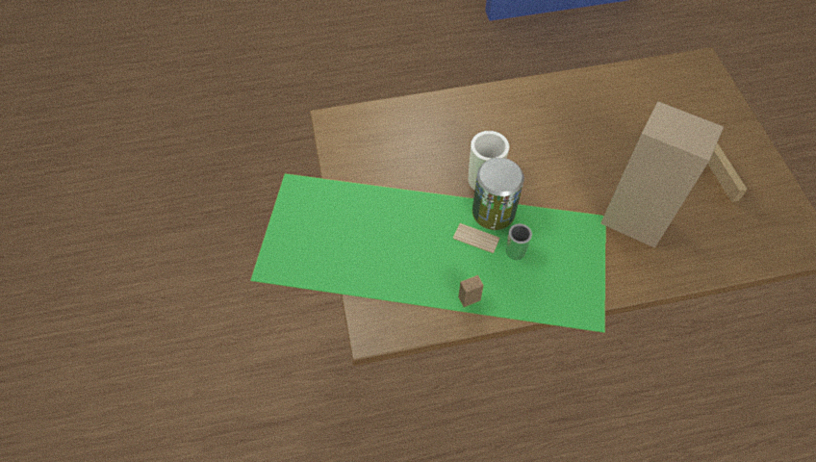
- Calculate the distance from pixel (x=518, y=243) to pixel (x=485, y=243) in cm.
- 7.6 centimeters
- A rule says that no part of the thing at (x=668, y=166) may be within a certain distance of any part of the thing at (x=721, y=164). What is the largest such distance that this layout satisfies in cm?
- 12.1 centimeters
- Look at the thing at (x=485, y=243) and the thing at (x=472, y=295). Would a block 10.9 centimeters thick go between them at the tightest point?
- no
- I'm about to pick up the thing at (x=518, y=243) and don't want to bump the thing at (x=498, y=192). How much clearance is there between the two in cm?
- 2.7 centimeters
